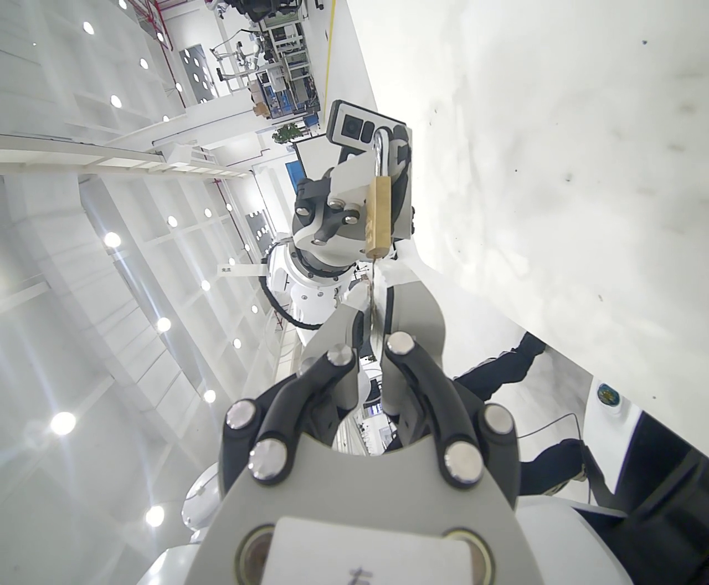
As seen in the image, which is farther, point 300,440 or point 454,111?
point 454,111

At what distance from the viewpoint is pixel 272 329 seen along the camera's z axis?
5.888m

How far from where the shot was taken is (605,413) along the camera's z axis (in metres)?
0.584

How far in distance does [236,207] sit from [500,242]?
644.4 cm

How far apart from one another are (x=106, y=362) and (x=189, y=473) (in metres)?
1.732

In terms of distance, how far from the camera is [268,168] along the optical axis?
217.86 inches

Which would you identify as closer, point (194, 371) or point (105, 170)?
point (105, 170)

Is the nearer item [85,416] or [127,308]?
[85,416]

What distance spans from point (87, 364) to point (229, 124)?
3807mm

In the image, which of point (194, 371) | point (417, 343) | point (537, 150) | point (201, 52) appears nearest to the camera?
point (417, 343)

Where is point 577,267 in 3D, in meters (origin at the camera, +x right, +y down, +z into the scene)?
(0.164, -0.008, 0.193)

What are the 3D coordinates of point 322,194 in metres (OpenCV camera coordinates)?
(-0.021, -0.052, 0.163)

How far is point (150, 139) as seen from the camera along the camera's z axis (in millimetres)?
3798

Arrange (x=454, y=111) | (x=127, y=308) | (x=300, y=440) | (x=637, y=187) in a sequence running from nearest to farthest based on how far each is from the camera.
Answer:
(x=300, y=440) < (x=637, y=187) < (x=454, y=111) < (x=127, y=308)

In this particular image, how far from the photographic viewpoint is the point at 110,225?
3225 mm

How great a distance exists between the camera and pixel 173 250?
418.6cm

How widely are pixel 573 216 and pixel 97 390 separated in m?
3.884

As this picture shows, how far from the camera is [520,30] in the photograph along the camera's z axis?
163mm

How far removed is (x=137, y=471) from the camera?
2.622 meters

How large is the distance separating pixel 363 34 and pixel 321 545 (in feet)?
1.937

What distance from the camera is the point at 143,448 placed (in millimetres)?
2789

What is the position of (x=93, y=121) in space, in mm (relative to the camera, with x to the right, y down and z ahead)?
(-3395, -2023, 3112)

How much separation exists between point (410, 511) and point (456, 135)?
32.3 centimetres
